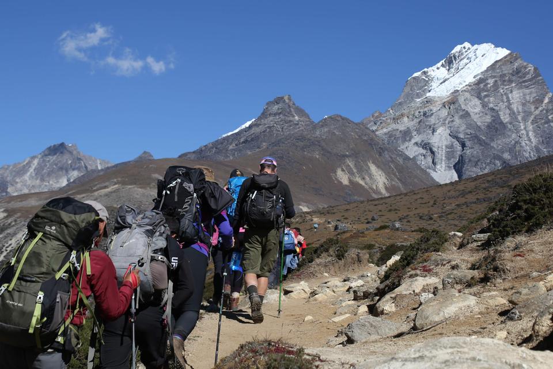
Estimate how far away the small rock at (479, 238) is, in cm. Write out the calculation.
Edge pixels: (470, 237), (488, 236)
Real size: about 36.3 cm
Size in the image = sqrt((488 - 470)^2 + (237 - 236)^2) = 18 px
Focal length: about 530 px
Distance from the camera = focal length * real size / size in the image = 530 * 36.3 / 18 = 1068.8 cm
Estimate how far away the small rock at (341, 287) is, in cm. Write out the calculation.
Edge pixels: (331, 289), (349, 285)
Real size: about 41.1 cm
Size in the image = sqrt((349 - 331)^2 + (289 - 285)^2) = 18 px
Distance from the camera = focal length * real size / size in the image = 530 * 41.1 / 18 = 1210.2 cm
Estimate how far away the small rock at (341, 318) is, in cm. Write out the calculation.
Edge pixels: (330, 320), (351, 315)
Real size: about 33.9 cm
Size in the image = sqrt((351 - 330)^2 + (320 - 315)^2) = 22 px
Distance from the camera = focal length * real size / size in the image = 530 * 33.9 / 22 = 816.7 cm
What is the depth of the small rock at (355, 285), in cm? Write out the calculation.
Edge pixels: (346, 290), (364, 284)
Real size: about 40.5 cm
Size in the image = sqrt((364 - 346)^2 + (290 - 284)^2) = 19 px
Distance from the camera = focal length * real size / size in the image = 530 * 40.5 / 19 = 1129.7 cm
